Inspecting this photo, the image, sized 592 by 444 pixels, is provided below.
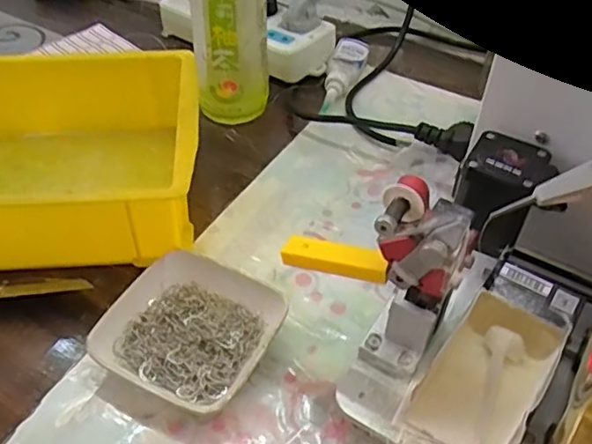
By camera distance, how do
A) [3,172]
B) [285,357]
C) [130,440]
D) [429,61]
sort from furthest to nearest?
[429,61] → [3,172] → [285,357] → [130,440]

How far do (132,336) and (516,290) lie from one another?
0.230 m

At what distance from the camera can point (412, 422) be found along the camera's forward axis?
32.0cm

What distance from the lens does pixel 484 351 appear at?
34.0 cm

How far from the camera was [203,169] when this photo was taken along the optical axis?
0.508 m

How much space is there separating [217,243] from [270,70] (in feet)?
0.644

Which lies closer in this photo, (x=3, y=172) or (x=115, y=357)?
(x=115, y=357)

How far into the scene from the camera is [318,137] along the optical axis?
532mm

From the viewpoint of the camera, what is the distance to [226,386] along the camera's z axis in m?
0.349

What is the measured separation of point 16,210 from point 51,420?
0.130 m

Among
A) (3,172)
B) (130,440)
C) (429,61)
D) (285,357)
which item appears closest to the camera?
(130,440)

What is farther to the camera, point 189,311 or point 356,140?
point 356,140

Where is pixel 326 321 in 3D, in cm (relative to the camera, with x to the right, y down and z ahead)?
(2.0, 6.6, 39.3)

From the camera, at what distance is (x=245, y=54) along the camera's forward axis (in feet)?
1.633

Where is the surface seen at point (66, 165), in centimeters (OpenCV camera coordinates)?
(-18.6, -4.6, 48.6)

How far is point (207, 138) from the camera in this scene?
1.743 ft

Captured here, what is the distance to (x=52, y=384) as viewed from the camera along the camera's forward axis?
0.358m

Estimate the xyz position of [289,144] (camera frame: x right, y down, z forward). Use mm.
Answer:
(-6, -68, 527)

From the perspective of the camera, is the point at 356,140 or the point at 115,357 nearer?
the point at 115,357

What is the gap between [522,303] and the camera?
1.090 ft

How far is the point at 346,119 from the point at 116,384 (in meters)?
0.304

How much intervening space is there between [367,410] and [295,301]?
3.86 inches
